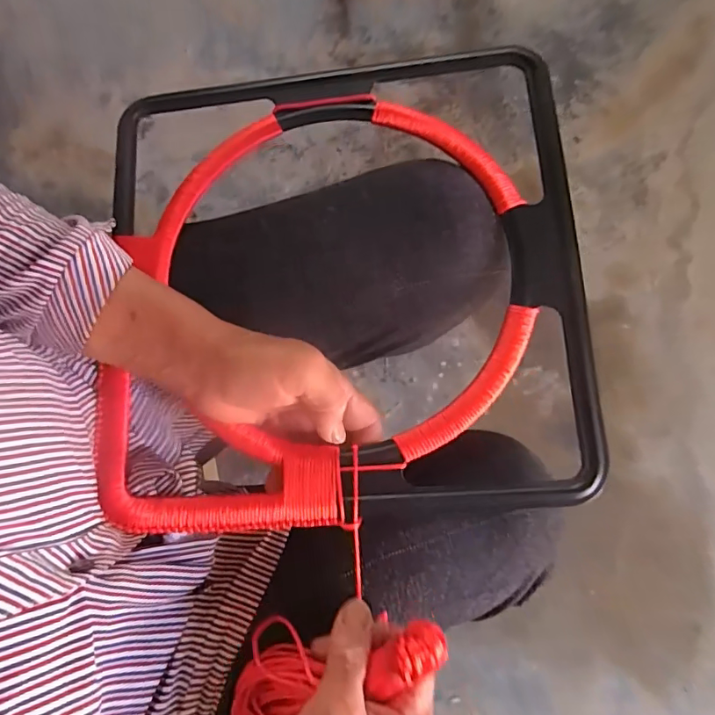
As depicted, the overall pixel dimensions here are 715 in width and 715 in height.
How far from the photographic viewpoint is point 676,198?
2.993 ft

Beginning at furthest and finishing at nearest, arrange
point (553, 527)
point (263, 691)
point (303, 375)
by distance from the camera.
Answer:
point (553, 527) > point (263, 691) > point (303, 375)

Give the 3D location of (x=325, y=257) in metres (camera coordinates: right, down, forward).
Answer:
(-0.023, -0.067, 0.331)

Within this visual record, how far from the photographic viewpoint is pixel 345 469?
32.2 centimetres

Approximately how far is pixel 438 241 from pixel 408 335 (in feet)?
0.260

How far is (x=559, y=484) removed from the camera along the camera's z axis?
0.324 m

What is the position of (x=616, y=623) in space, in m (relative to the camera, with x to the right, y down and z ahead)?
(0.364, 0.379, 0.751)

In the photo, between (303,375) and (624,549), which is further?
(624,549)

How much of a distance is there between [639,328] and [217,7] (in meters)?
0.960

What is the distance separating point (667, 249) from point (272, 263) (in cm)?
80.9

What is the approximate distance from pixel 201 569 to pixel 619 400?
2.378 feet

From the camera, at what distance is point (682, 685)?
2.438ft

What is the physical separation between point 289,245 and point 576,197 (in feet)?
2.359

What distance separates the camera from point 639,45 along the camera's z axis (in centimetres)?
98.4

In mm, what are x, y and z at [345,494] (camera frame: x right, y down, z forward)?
(-9, 89, 322)

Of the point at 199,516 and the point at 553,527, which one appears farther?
the point at 553,527

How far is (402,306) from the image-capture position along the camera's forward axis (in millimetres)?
355

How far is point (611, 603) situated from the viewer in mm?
755

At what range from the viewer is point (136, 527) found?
0.309 meters

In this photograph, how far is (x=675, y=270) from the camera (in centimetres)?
89.0

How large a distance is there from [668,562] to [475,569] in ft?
1.812

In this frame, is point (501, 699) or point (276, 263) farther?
point (501, 699)

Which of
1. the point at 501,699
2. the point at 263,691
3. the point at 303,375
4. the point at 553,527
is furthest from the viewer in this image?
the point at 501,699
